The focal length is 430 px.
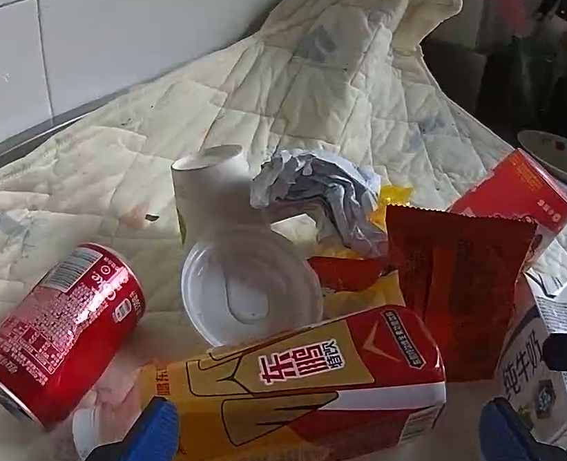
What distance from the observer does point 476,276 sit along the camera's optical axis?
220mm

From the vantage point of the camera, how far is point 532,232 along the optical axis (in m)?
0.208

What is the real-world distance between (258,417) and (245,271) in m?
0.132

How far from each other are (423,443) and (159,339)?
181mm

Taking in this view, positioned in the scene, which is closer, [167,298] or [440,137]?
[167,298]

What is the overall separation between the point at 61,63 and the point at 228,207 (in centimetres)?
19.6

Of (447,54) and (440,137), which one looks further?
(447,54)

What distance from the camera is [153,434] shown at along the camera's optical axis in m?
0.097

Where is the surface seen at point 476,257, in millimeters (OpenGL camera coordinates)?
(106, -13, -218)

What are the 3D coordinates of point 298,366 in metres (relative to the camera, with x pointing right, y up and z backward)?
(0.006, -0.060, -0.182)

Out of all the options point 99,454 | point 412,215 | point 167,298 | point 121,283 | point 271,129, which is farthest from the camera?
point 271,129

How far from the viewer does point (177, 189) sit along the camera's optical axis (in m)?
0.289

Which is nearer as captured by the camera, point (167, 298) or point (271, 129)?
point (167, 298)

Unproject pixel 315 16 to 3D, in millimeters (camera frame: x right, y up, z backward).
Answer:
(30, 241, -435)

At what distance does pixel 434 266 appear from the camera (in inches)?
8.71

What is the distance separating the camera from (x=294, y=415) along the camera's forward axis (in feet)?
0.548

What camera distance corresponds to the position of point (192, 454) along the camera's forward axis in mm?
159

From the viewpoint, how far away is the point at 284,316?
278 mm

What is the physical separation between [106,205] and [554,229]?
33.9 centimetres

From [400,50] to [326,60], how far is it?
150 mm

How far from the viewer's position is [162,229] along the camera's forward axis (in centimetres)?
35.9

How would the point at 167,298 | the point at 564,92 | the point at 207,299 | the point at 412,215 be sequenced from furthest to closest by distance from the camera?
the point at 564,92
the point at 167,298
the point at 207,299
the point at 412,215

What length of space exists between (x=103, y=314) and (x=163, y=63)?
262mm
